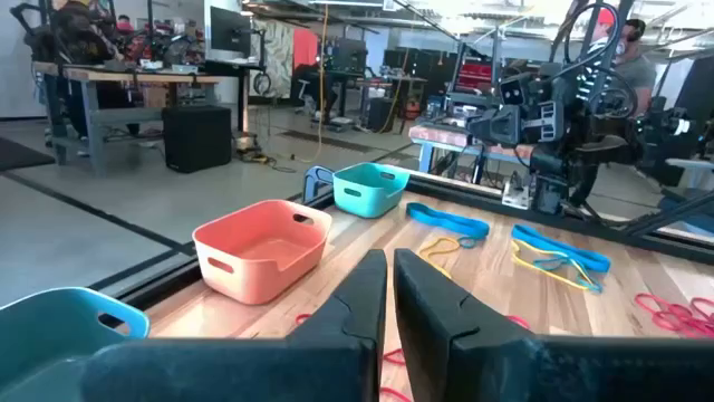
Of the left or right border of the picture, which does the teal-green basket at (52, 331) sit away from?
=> right
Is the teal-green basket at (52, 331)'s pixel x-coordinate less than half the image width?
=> yes
